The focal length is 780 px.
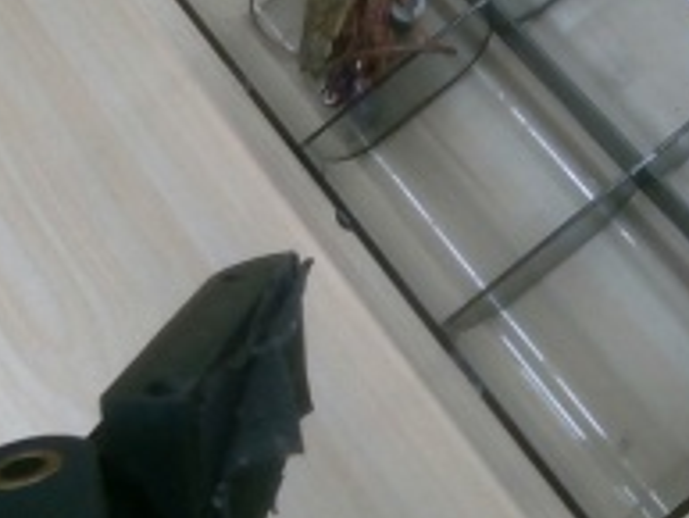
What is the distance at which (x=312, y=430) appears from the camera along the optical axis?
0.688 ft

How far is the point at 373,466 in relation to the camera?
203 millimetres

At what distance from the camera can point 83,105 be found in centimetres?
25.3

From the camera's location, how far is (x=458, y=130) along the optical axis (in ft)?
0.70

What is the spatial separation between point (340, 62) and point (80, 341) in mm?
110

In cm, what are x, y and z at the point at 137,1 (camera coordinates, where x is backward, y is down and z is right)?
(-25.5, -8.1, -6.3)

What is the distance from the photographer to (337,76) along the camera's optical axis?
0.678 feet

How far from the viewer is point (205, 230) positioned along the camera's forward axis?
231mm

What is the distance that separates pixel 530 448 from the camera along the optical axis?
0.625 ft

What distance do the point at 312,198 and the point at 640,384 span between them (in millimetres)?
102

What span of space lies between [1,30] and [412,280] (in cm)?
16.1

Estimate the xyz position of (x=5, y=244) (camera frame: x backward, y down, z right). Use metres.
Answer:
(-0.250, -0.004, -0.100)

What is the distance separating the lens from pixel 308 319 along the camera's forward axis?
21.6cm

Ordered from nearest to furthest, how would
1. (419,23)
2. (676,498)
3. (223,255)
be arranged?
(676,498) → (419,23) → (223,255)

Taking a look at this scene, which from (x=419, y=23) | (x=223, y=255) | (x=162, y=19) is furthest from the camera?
(x=162, y=19)

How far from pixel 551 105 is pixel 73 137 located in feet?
0.47

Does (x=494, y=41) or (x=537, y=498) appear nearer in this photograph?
(x=537, y=498)

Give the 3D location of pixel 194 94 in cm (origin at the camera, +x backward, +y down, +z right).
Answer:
(-24.2, -4.9, -4.4)

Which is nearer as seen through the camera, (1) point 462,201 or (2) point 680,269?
(2) point 680,269

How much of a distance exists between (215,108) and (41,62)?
0.06 m

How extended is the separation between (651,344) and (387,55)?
0.10 meters

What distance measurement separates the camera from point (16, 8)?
0.27 meters

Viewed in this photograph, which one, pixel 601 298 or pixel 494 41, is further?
pixel 494 41
